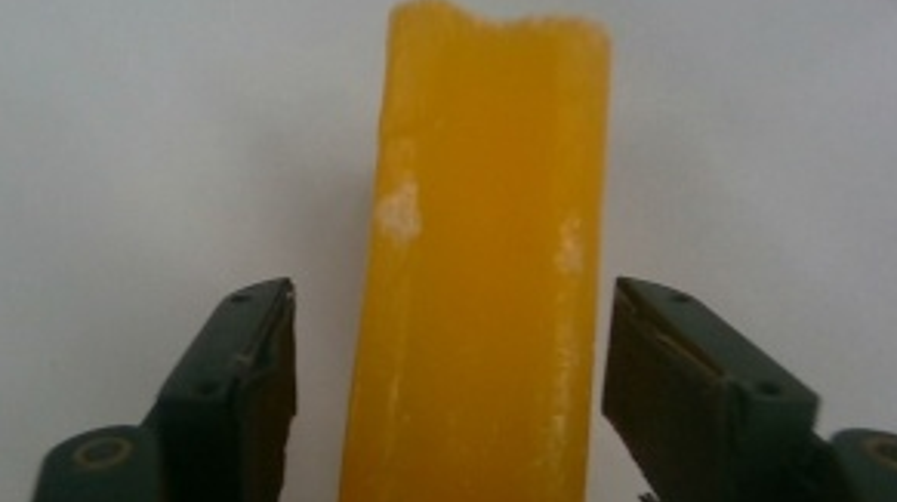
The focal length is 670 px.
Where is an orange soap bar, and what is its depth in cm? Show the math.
Location: (466, 420)
Edges: (361, 329), (592, 344)
Size in pixels = sqrt((592 - 361)^2 + (344 - 329)^2) = 231 px
True size ≈ 2.7 cm
Depth = focal length * true size / size in pixels = 670 * 2.7 / 231 = 7.8 cm
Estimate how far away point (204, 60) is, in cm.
14.9
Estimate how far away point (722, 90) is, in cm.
14.8
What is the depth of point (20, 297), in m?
0.142
